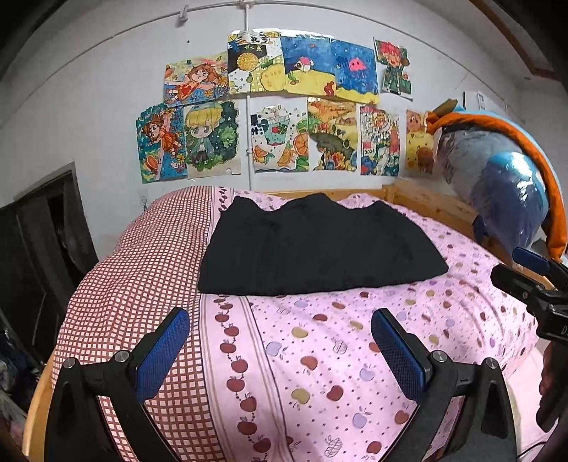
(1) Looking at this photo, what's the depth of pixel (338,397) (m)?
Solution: That's 0.188 m.
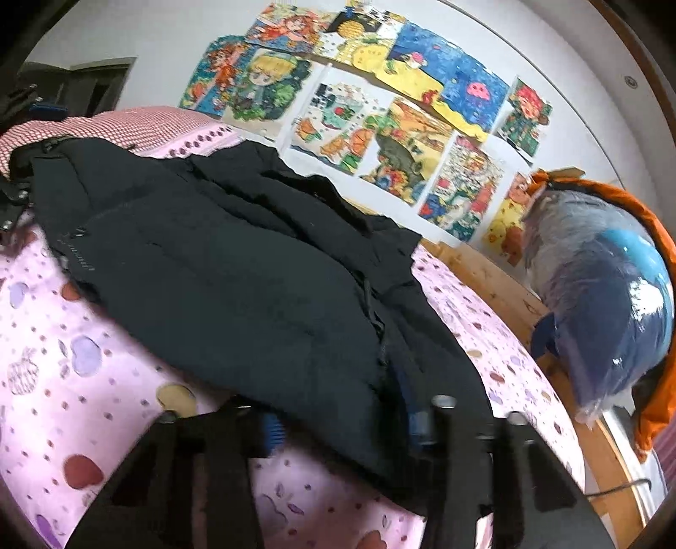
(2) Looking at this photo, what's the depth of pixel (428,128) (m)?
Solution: That's 0.787 m.
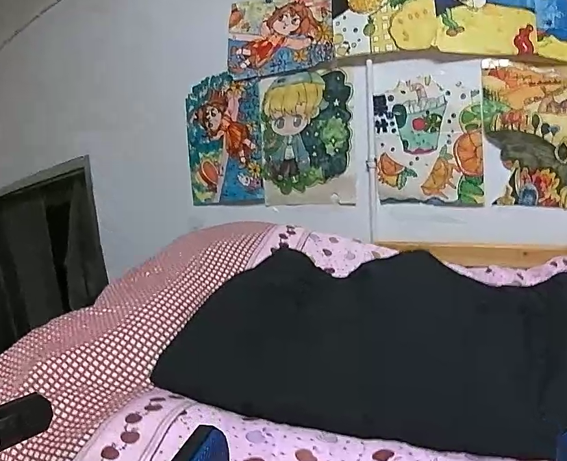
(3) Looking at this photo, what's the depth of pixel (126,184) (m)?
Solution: That's 1.360 m.
